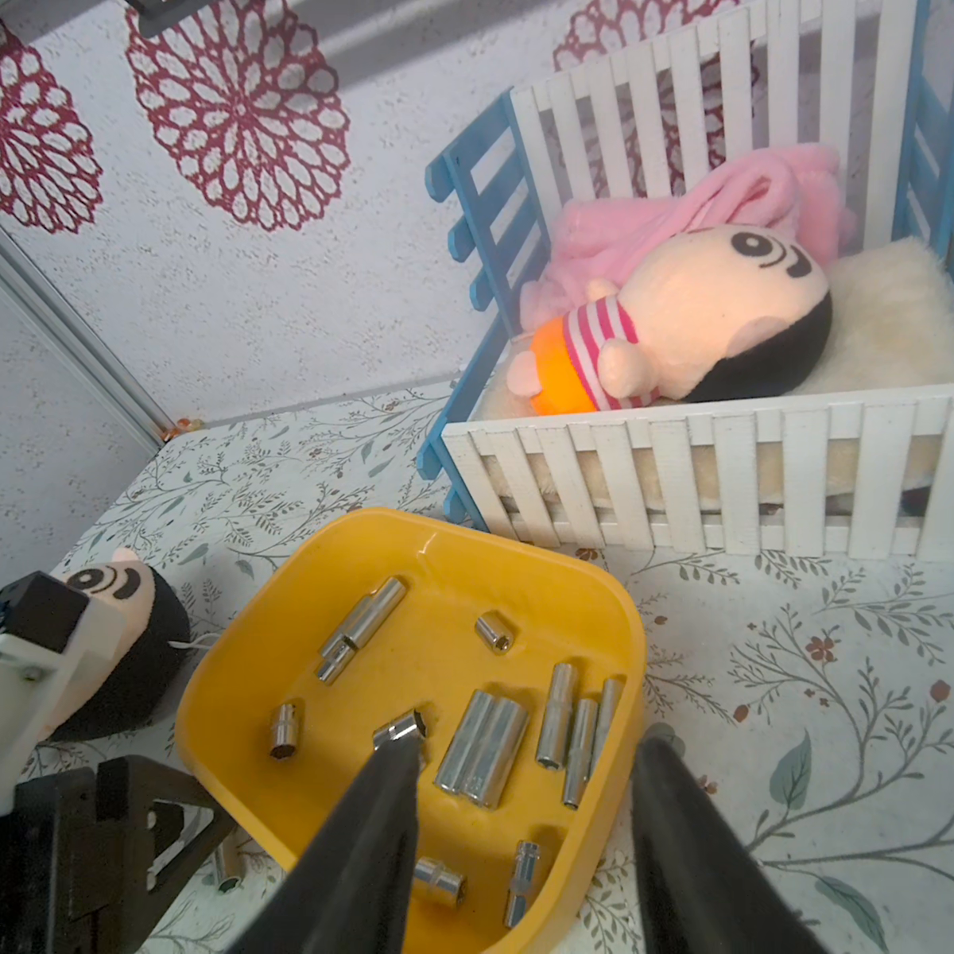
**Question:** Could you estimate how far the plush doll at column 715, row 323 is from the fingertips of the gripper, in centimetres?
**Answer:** Around 24 cm

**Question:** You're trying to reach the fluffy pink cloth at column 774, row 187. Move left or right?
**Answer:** Right

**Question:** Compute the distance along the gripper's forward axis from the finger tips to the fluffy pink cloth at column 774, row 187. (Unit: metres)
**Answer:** Around 0.29 m

